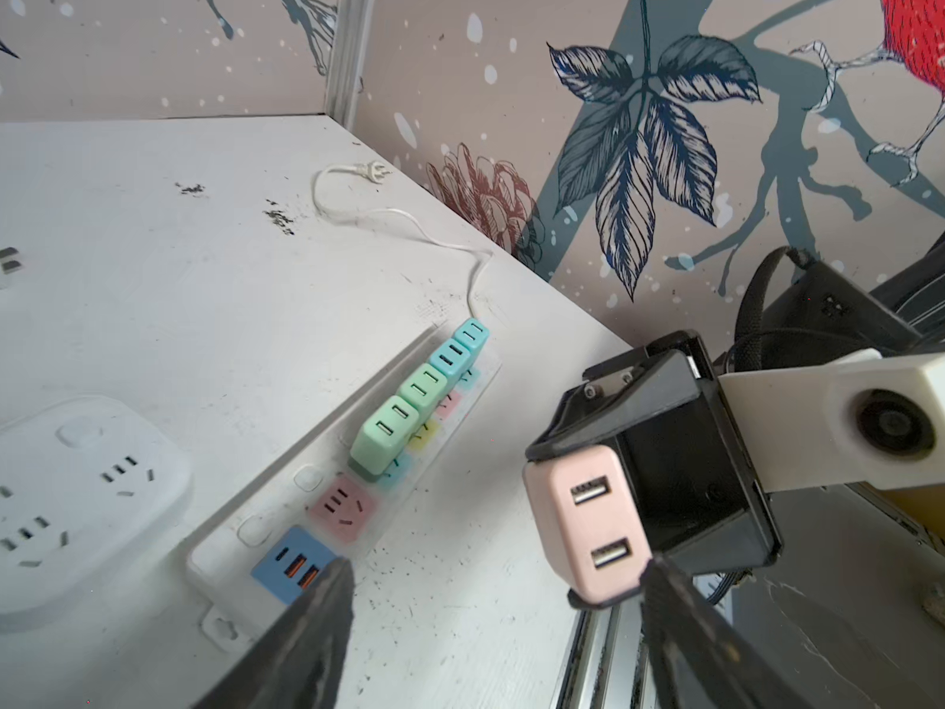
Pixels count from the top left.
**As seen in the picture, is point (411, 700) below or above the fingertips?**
below

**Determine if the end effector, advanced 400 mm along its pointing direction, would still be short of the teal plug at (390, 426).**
nope

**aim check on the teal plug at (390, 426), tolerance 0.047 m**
nope

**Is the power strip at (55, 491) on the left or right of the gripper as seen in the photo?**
left

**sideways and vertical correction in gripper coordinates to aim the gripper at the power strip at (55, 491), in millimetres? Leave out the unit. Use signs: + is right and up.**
(-233, -73)

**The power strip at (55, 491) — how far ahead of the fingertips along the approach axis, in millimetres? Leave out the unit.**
99

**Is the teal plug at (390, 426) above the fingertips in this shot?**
yep

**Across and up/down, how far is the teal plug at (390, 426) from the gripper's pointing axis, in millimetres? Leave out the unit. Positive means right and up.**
(-70, -82)

